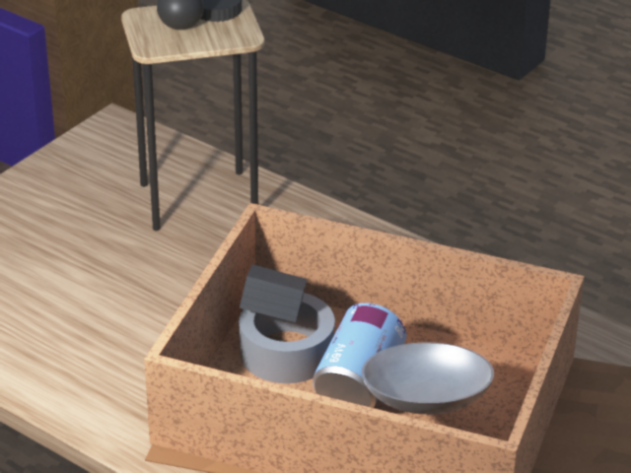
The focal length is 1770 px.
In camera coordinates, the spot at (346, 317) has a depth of 1.98m.
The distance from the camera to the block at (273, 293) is 1.99m.
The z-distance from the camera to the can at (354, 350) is 1.92m.
